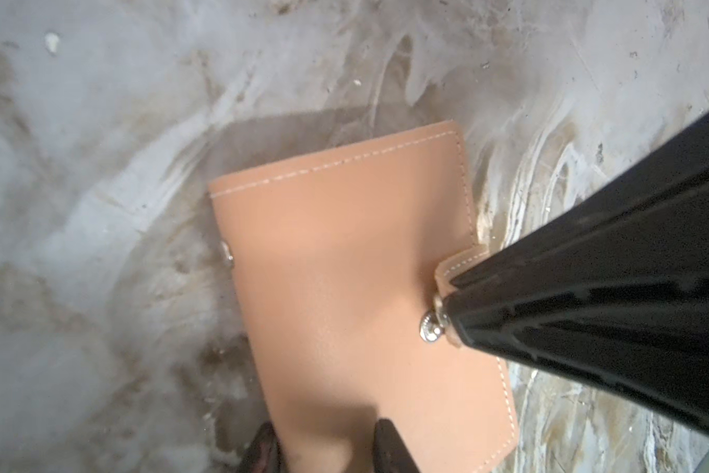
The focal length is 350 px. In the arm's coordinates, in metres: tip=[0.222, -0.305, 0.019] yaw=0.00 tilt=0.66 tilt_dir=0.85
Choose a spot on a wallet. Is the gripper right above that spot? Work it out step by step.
Wallet: at (347, 227)
Going straight down, the gripper lands at: (326, 440)
Error right in the image ≈ -0.001 m
Error up in the image ≈ 0.053 m
Image right, in the arm's axes = (cos(yaw), sin(yaw)) = (cos(0.00), sin(0.00)) = (1.000, 0.000)
Image up, in the arm's axes = (-sin(yaw), cos(yaw)) = (0.000, 1.000)
Move = error right * image right + error up * image up = -0.001 * (1.000, 0.000) + 0.053 * (0.000, 1.000) = (-0.001, 0.053) m
New position = tip + move = (0.222, -0.305) + (-0.001, 0.053) = (0.221, -0.252) m
Length of the move = sqrt((-0.001)^2 + 0.053^2) = 0.053 m
Lined up (within 0.02 m)? 0.053 >= 0.02, so no
